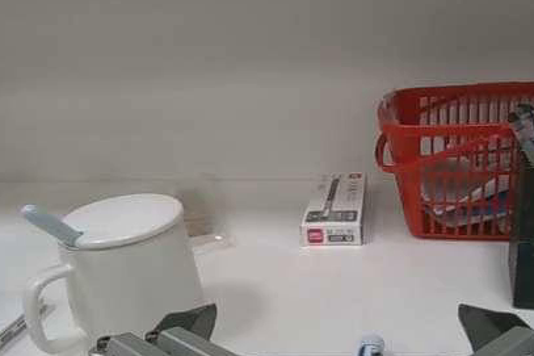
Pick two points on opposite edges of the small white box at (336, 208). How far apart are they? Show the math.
Real size ≈ 5.7 cm
Endpoints: (306, 208), (362, 208)
Apparent size = 362 − 306 = 56 px
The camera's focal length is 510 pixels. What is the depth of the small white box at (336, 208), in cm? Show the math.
Depth = focal length × real size / apparent size = 510 × 5.7 / 56 = 51.9 cm
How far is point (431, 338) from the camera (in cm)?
35.2
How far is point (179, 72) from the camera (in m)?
0.647
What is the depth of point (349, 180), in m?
0.587
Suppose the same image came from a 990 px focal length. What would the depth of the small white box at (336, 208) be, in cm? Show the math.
Depth = focal length × real size / apparent size = 990 × 5.7 / 56 = 100.8 cm
